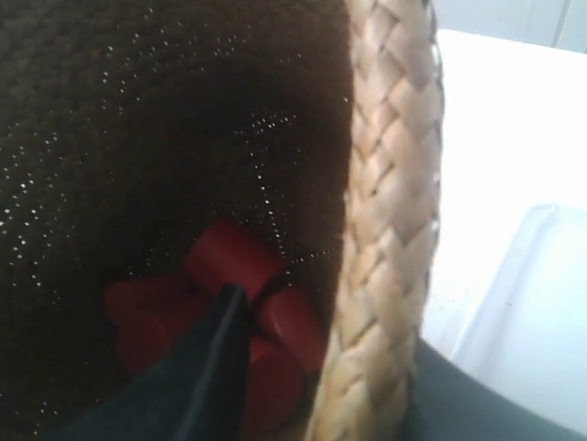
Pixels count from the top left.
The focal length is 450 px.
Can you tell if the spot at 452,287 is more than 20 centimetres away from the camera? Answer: Yes
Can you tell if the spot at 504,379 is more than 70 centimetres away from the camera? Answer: No
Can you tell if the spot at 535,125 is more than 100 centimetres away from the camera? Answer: No
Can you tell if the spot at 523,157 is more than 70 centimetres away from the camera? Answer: No
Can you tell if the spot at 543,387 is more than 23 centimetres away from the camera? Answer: Yes
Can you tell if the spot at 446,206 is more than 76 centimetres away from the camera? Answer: No
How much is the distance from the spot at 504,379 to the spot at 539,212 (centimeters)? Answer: ~16 centimetres
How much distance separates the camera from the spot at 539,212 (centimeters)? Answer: ~40 centimetres
